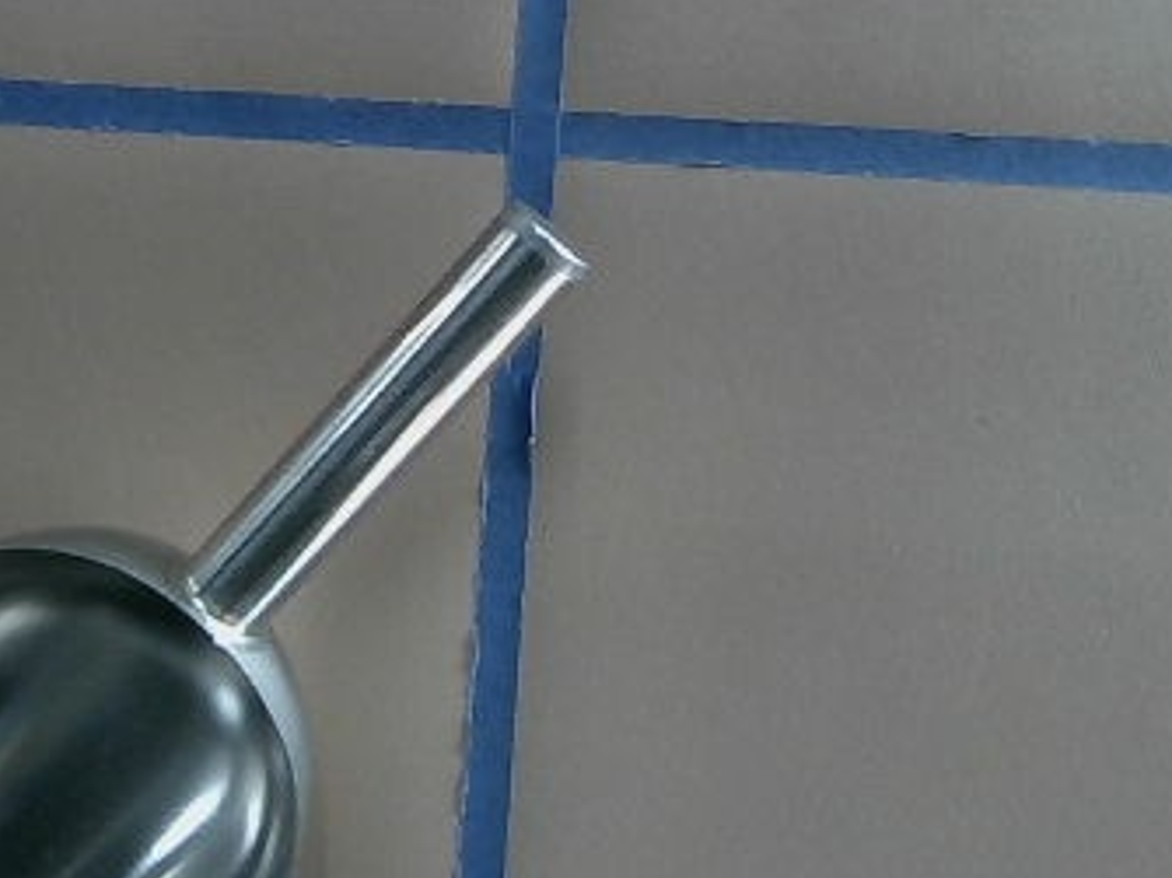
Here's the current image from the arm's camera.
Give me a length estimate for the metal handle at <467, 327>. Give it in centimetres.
My estimate is 9.5 centimetres.

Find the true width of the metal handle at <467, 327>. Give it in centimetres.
Around 1.6 centimetres, I'd say.

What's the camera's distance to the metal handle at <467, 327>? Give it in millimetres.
287 millimetres, roughly.

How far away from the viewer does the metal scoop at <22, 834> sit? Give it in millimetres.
Depth: 315 millimetres.

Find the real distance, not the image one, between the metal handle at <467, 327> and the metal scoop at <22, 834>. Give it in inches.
I get 5.3 inches.

